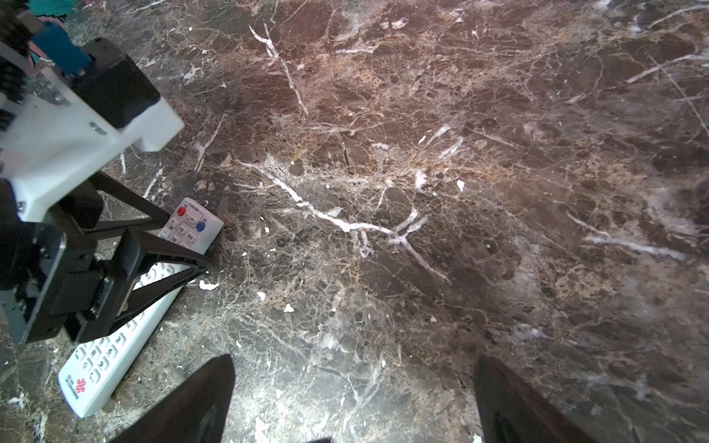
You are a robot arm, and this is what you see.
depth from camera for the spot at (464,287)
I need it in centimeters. About 17.3 centimeters.
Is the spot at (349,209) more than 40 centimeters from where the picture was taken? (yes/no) No.
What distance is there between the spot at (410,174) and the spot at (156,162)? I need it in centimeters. About 29.3 centimeters.
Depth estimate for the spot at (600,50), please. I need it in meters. About 0.193 meters.
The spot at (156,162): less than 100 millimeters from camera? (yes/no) No.
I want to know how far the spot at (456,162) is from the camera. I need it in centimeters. About 19.8 centimeters.
